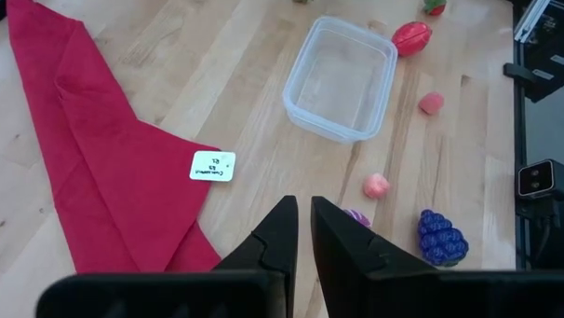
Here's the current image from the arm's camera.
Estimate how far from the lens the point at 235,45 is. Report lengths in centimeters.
Maybe 43.0 cm.
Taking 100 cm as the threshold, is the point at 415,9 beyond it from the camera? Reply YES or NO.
NO
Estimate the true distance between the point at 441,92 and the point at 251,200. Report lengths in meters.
Roughly 0.340 m in a straight line.
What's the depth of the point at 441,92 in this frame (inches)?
The point at 441,92 sits about 18.3 in away.
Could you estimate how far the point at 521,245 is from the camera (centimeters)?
The depth is 37.9 cm.
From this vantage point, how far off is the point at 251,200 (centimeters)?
That's 34.2 cm.
